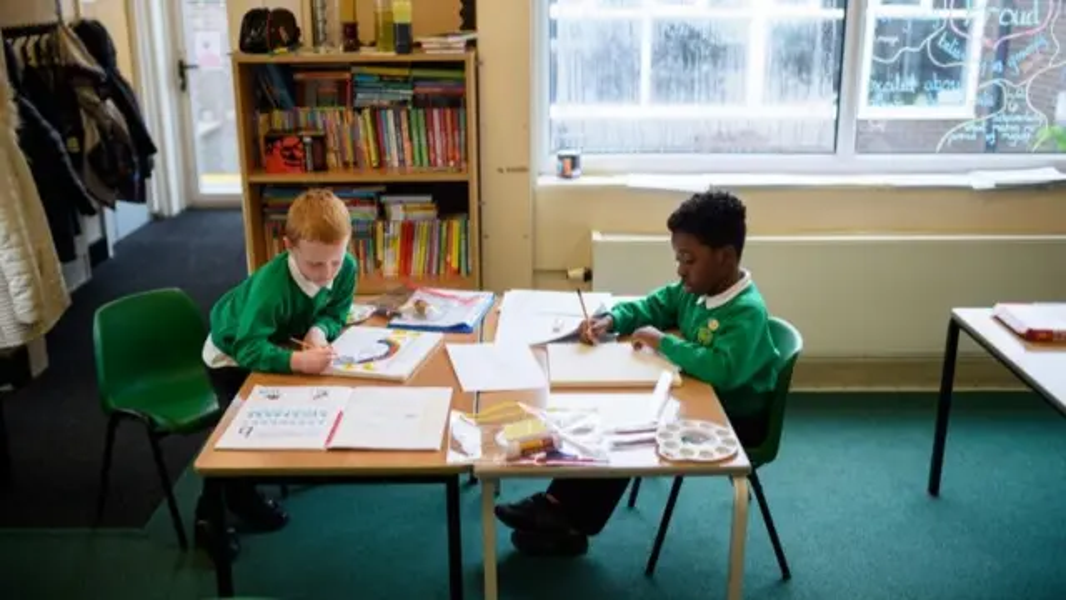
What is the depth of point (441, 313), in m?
2.85
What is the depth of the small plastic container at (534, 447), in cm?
201.2
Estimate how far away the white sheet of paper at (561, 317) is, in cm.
280.9
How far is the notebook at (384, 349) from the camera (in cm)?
254.1
